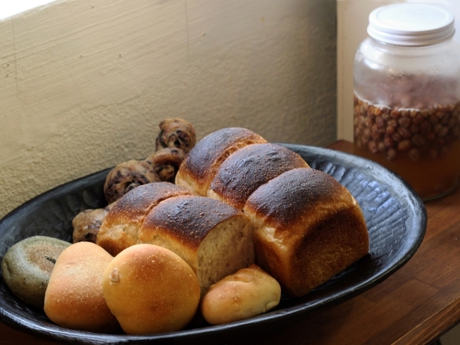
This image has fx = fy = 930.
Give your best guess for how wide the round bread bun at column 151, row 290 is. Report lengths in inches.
3.5 inches
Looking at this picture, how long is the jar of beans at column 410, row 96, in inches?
9.1 inches
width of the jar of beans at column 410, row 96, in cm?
12.3 centimeters
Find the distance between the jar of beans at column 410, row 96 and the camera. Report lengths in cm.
109.0 centimeters
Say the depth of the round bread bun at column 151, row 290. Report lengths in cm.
83.6 centimeters
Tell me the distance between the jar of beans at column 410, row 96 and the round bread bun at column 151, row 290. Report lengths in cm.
42.6 centimeters
